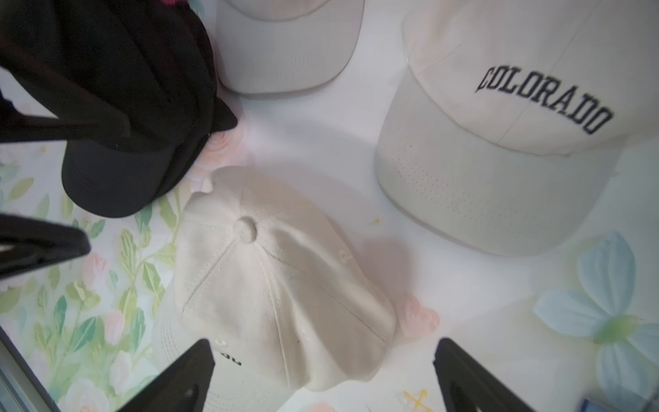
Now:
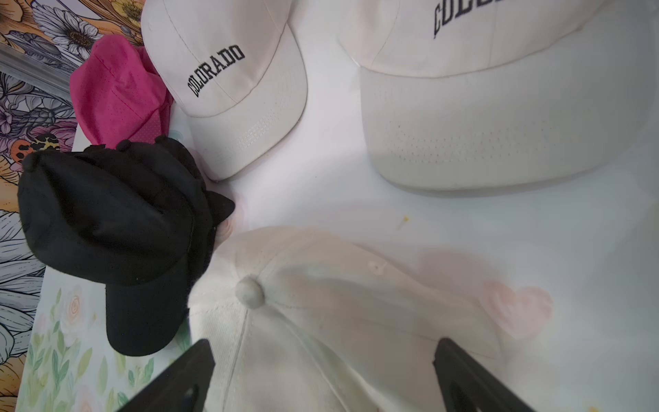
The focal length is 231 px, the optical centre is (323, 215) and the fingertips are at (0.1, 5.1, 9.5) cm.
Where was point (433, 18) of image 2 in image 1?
[484, 75]
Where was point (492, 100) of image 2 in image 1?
[485, 171]
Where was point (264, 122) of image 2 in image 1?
[299, 61]
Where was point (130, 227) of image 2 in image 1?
[129, 94]
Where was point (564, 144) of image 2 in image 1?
[506, 232]
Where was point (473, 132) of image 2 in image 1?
[458, 187]
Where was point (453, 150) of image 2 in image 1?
[438, 192]
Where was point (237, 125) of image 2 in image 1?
[270, 46]
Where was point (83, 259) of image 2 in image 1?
[65, 97]
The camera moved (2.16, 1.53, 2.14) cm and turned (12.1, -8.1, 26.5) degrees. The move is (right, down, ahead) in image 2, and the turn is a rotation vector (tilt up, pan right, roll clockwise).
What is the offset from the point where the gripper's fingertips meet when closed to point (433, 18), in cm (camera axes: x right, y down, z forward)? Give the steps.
Match in image 1: (484, 75)
Lens distortion: small, but non-square pixels can throw off triangulation
Depth by eye: about 15.9 cm
Right of the camera: about 7.6 cm
Down from the camera: about -12.7 cm
Offset = (right, down, depth) - fingertips = (7.6, -12.7, 15.9) - (0.1, 5.1, 9.5) = (7.5, -17.8, 6.4) cm
Between the fingers? no
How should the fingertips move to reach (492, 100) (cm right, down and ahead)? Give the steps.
Match in image 1: (485, 171)
Lens distortion: small, but non-square pixels can throw off triangulation
Depth by eye: about 15.9 cm
Right of the camera: about 11.7 cm
Down from the camera: about -7.4 cm
Offset = (right, down, depth) - fingertips = (11.7, -7.4, 15.9) - (0.1, 5.1, 9.5) = (11.6, -12.5, 6.4) cm
Between the fingers? no
